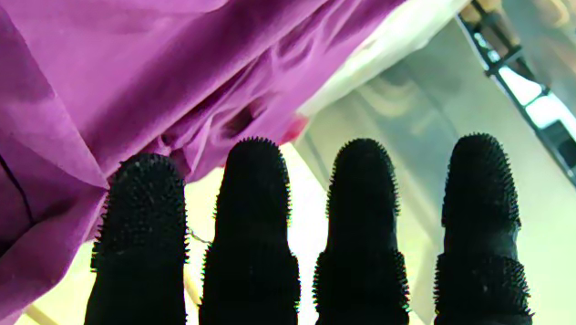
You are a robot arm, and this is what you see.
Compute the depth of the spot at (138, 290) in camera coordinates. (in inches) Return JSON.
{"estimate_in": 3.5}

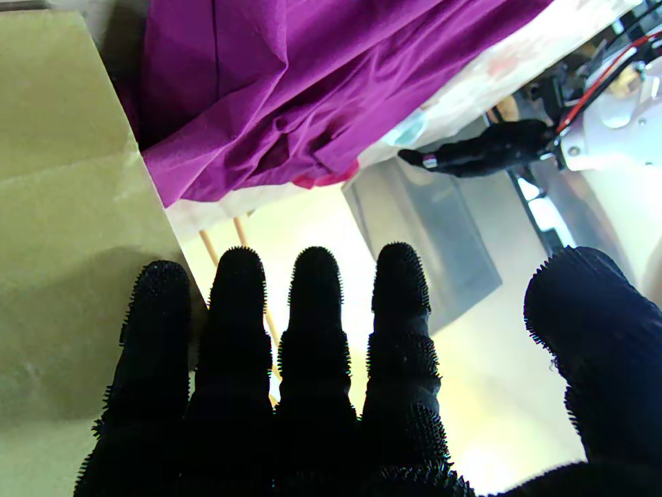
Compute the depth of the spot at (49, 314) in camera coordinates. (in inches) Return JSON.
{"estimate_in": 4.0}

